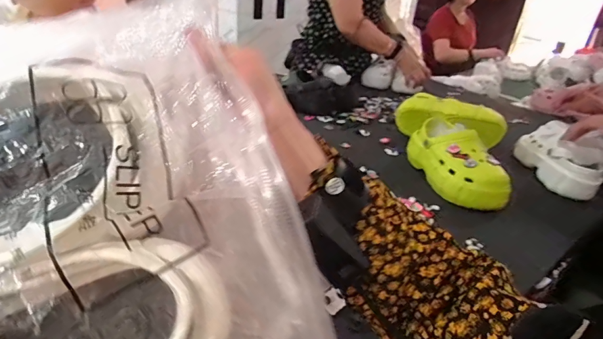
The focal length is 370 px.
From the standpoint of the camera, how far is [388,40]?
136.5cm

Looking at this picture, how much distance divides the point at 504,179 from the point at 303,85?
64.8 cm

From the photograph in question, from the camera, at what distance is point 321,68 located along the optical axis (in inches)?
47.84

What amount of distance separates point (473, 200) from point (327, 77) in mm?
649

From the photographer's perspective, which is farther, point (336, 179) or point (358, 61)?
point (358, 61)

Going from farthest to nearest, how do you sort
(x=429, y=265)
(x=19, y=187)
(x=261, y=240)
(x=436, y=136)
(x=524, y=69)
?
(x=524, y=69), (x=436, y=136), (x=429, y=265), (x=261, y=240), (x=19, y=187)

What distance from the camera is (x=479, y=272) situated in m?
0.302

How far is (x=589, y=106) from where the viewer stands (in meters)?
1.012

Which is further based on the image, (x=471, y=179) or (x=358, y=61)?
(x=358, y=61)

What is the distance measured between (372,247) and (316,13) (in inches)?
53.96

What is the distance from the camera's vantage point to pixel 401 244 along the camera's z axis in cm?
29.2

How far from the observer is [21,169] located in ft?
0.469

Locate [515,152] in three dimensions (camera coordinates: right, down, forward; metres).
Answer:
(0.575, -0.045, 0.997)

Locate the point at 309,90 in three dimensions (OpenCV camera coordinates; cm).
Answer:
(2.6, -24.7, 116.9)

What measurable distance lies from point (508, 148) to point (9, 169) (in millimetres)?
1113

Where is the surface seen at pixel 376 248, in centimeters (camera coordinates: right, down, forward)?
(5.8, 6.0, 28.5)

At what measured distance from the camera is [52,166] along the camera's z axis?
0.482 feet

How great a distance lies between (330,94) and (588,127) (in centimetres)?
67.7

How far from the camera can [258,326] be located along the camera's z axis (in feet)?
0.652

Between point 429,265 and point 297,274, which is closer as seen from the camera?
point 297,274

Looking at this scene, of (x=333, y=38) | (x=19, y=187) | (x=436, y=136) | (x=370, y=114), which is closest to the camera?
(x=19, y=187)

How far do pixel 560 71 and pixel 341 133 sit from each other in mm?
1924

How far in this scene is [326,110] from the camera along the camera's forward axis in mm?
1202
